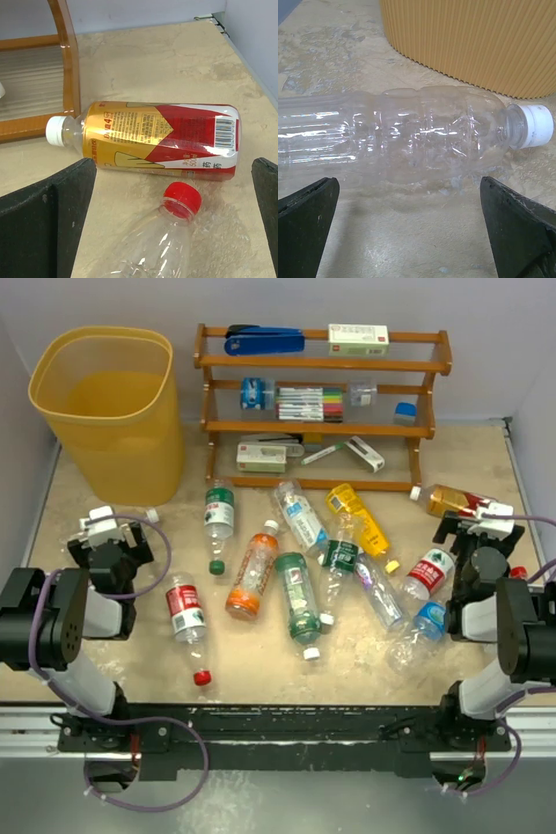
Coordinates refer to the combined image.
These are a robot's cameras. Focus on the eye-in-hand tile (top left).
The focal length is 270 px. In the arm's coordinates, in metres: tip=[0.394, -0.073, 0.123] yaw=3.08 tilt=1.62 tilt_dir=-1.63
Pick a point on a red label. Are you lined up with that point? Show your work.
Red label: at (190, 129)
Spot straight below the gripper: (172, 228)
Gap right in the picture ≈ 0.014 m
Gap up in the picture ≈ 0.067 m
Picture right, in the arm's axes = (cos(yaw), sin(yaw)) = (cos(3.08), sin(3.08)) = (-0.998, 0.062)
Picture up, in the arm's axes = (-sin(yaw), cos(yaw)) = (-0.062, -0.998)
Move = gap right × picture right + gap up × picture up = 0.014 × (-0.998, 0.062) + 0.067 × (-0.062, -0.998) = (-0.018, -0.066) m
Target = tip + move = (0.394, -0.073) + (-0.018, -0.066) = (0.376, -0.139) m
Distance to move = √((-0.018)² + (-0.066)²) = 0.068 m
Lined up (within 0.02 m)? 0.068 ≥ 0.02, so no
